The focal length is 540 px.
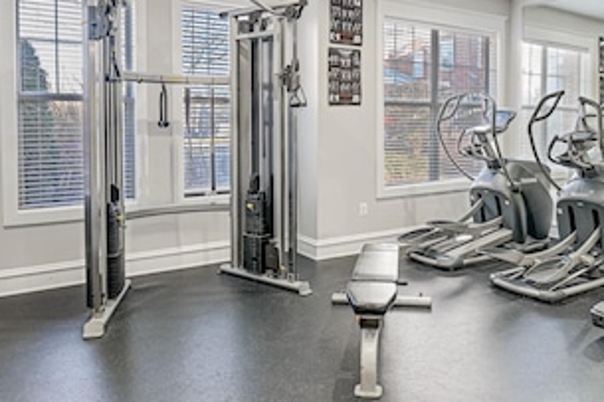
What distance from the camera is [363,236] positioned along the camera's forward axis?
5.79 meters

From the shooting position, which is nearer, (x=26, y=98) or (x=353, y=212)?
(x=26, y=98)

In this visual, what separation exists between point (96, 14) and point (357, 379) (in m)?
2.91

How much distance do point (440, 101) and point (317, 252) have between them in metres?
2.37

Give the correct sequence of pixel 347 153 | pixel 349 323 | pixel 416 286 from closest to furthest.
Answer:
pixel 349 323 < pixel 416 286 < pixel 347 153

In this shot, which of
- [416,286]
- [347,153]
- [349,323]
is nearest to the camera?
[349,323]

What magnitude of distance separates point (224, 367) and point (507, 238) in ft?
10.9

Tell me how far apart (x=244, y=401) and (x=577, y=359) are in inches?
76.2

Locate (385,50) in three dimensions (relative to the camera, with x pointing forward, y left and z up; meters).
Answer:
(5.68, -0.92, 1.64)

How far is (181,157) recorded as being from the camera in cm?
511

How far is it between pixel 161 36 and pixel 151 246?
6.24 feet

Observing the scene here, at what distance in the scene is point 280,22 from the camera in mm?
4441

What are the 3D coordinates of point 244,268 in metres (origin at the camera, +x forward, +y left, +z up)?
(4.96, 0.48, -0.57)

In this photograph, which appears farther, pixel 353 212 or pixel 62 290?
pixel 353 212

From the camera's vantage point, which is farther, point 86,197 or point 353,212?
point 353,212

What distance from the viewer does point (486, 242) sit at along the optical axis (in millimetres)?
5240

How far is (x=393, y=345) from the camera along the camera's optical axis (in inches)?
137

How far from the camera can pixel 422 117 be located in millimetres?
6169

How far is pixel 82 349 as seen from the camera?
357 cm

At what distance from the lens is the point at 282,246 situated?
185 inches

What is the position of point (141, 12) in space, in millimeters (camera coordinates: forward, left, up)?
(4786, 1398, 1675)

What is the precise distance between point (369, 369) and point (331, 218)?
9.03ft

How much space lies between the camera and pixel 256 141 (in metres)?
4.82
